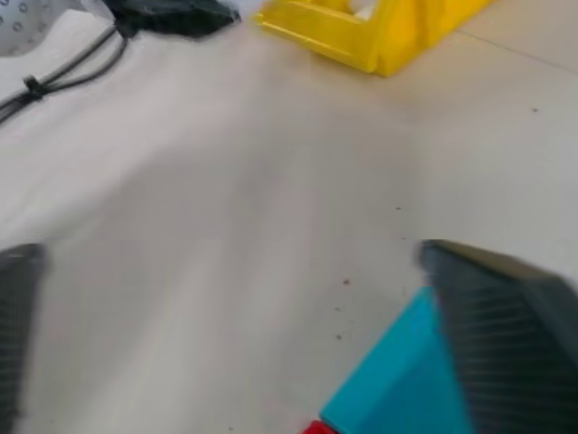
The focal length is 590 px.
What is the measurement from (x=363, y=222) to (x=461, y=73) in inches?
5.35

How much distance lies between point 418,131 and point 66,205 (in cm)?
23.1

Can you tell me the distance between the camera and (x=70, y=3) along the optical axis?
33.6 cm

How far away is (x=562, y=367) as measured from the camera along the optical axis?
7.1 centimetres

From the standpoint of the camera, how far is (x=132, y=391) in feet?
0.903

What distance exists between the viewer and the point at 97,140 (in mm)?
425

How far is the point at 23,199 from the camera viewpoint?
39.7cm

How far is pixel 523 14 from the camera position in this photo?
1.366ft

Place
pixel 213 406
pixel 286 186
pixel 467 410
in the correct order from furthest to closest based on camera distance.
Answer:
pixel 286 186 > pixel 213 406 > pixel 467 410

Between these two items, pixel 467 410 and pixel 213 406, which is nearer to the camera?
pixel 467 410

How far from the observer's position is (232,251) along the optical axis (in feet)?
1.053

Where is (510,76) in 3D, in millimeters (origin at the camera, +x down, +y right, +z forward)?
(-86, 134, 378)

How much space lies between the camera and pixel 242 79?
1.441ft

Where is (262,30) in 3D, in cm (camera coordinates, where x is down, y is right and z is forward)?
(-15.2, -2.2, 47.7)

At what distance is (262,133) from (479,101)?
0.133 metres

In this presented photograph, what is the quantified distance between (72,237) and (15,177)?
0.100 metres

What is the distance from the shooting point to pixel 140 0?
284mm

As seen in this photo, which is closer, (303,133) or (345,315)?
(345,315)

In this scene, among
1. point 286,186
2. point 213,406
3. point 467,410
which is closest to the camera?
point 467,410

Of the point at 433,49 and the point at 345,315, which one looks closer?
the point at 345,315

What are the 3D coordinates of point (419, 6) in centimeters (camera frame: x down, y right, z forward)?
(-13.1, 8.0, 37.7)

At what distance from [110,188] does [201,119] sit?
8.3cm

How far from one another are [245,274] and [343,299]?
54 mm
